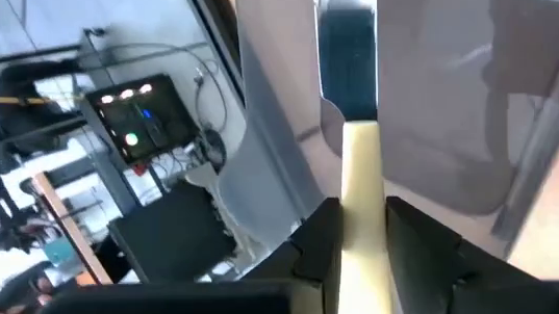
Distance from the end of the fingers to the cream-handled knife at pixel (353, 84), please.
4.0 centimeters.
